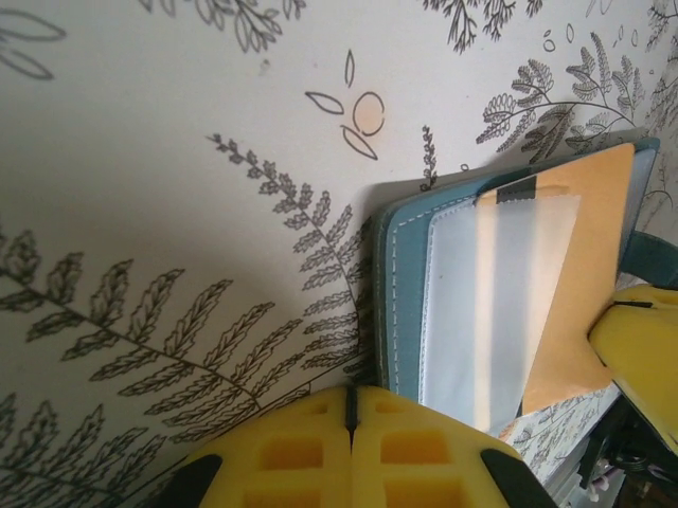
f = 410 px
Depth-wise, which is further back, pixel (480,78) or pixel (661,420)?
=> pixel (661,420)
Pixel (349,181) is how far from pixel (271,245)?
=> 18 mm
What is the distance between the camera and pixel (547,119)?
=> 112 mm
Is the gap between the camera and pixel (237,264) smaller than 43 mm?
=> no
distance from pixel (661,420) to pixel (480,78)?
=> 114 mm
Depth of pixel (408,219) from the viewer?
=> 77 mm
